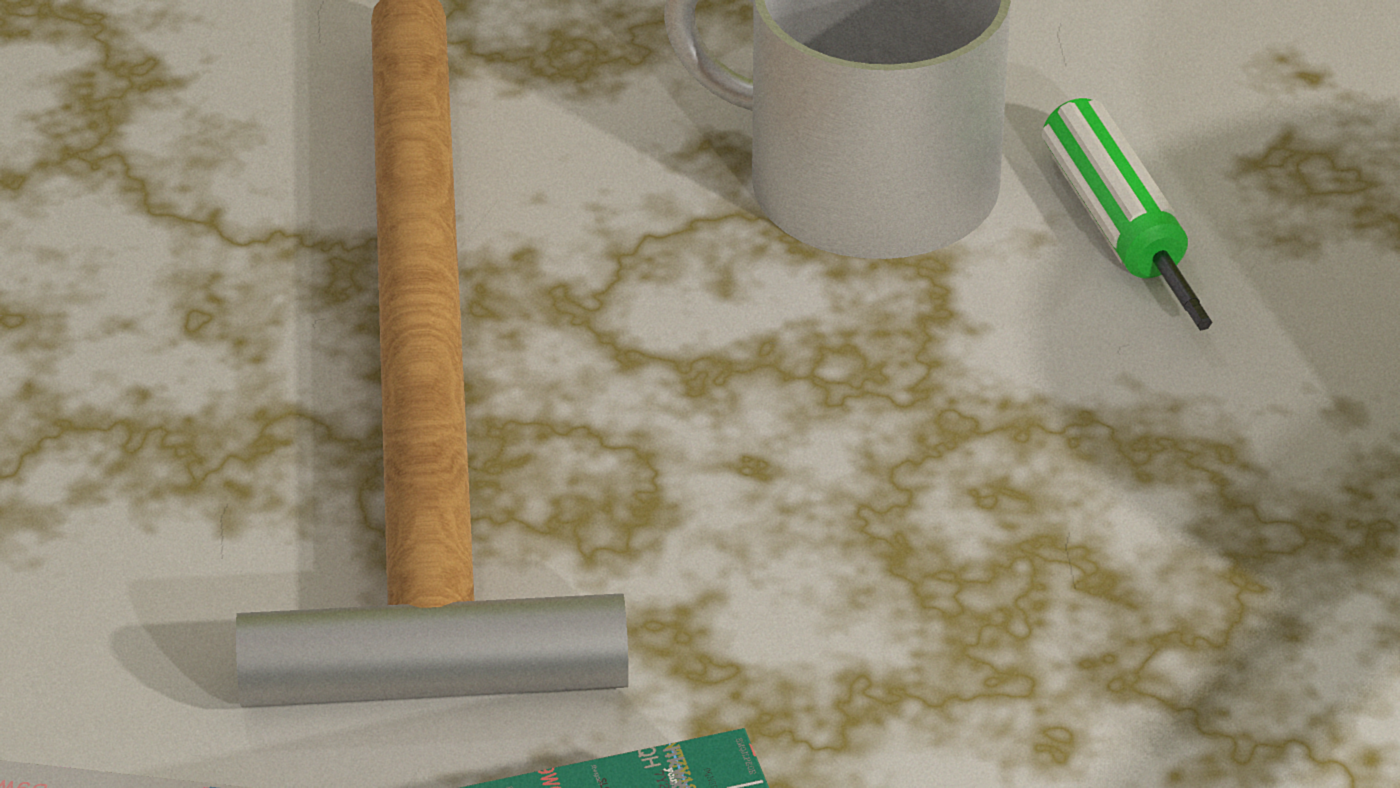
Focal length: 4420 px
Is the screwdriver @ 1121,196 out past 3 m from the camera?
No.
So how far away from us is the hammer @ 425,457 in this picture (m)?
I'd estimate 1.30 m.
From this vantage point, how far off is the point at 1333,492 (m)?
About 1.33 m.
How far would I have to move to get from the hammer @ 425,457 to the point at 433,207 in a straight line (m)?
Estimated: 0.12 m.
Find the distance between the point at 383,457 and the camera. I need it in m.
I'd say 1.32 m.
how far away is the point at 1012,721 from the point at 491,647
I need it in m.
roughly 0.15 m
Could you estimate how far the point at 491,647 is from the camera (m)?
Somewhere near 1.25 m.
